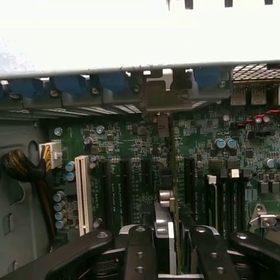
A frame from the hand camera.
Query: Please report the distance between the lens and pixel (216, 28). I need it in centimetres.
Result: 6.8 centimetres
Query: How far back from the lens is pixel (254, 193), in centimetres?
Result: 21.7 centimetres
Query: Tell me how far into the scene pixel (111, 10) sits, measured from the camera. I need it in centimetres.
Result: 7.0 centimetres
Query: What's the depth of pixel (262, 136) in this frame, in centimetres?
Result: 20.1 centimetres
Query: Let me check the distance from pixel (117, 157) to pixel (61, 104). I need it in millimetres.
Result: 115 millimetres
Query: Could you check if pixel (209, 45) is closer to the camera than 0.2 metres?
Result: yes
